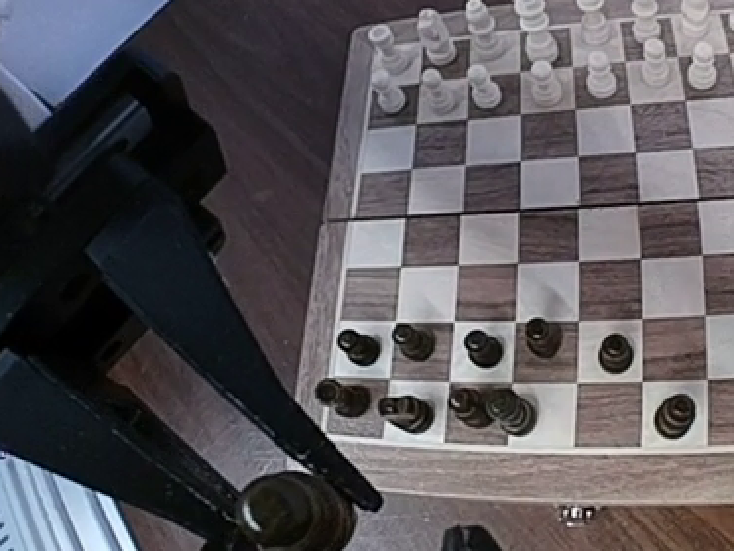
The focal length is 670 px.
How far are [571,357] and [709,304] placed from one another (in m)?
0.070

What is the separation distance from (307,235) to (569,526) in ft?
0.746

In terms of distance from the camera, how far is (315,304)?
14.19 inches

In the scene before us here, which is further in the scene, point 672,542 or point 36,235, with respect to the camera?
point 672,542

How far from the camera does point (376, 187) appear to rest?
372 millimetres

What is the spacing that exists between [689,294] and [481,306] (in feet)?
0.334

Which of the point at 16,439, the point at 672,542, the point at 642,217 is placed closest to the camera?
the point at 16,439

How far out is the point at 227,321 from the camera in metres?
0.126

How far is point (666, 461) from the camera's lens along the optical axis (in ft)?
0.880

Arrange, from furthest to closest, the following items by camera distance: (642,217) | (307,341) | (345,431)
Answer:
(307,341) > (345,431) > (642,217)

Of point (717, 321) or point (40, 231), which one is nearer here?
point (40, 231)

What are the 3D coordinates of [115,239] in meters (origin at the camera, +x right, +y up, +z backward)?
(-0.049, 0.006, -0.123)

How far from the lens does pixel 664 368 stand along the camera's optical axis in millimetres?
282

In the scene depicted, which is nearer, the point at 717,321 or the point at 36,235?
the point at 36,235

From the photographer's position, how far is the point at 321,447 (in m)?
0.133

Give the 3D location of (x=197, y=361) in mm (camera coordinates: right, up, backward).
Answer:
(-32, -17, -125)

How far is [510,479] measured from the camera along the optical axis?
29.2 centimetres

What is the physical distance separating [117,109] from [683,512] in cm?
28.9

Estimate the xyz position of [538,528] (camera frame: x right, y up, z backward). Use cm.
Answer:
(8.2, -12.3, -30.1)

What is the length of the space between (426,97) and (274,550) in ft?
1.039

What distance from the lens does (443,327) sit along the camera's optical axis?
330mm

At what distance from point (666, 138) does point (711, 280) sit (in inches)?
3.12

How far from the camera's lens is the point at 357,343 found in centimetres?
31.9
